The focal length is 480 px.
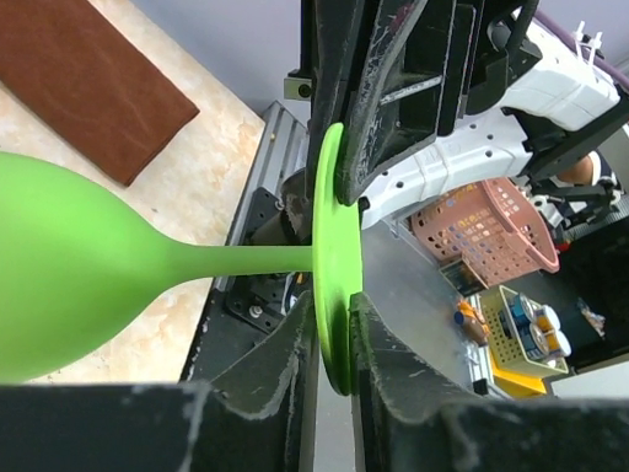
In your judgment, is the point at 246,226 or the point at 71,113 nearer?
the point at 71,113

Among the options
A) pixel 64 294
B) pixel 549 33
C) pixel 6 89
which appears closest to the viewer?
pixel 64 294

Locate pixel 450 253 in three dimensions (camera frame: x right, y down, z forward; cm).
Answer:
(26.3, 3.5, 91.8)

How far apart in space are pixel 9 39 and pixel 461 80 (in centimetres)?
44.1

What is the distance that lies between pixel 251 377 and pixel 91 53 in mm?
526

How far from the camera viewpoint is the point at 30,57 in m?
0.453

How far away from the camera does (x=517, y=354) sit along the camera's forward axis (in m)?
1.146

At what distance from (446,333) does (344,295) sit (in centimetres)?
72.5

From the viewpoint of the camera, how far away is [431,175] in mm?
481

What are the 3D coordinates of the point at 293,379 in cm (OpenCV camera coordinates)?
(-0.4, 2.5, 8.2)

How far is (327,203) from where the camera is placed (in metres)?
0.126

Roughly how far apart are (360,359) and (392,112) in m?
0.111

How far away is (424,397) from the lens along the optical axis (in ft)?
0.232

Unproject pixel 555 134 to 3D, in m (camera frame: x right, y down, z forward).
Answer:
(0.246, -0.103, 0.478)

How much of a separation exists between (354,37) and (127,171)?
1.257 feet

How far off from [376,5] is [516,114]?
0.404 meters

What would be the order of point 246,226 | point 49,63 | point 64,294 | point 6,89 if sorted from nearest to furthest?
point 64,294
point 6,89
point 49,63
point 246,226

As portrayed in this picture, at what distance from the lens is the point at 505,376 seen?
1.203m

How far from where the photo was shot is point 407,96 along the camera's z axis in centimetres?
18.5

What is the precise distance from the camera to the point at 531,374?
126.4 centimetres

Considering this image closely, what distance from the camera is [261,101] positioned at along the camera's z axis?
77.3 cm

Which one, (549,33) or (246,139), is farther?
(246,139)

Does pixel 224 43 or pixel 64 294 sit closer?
pixel 64 294
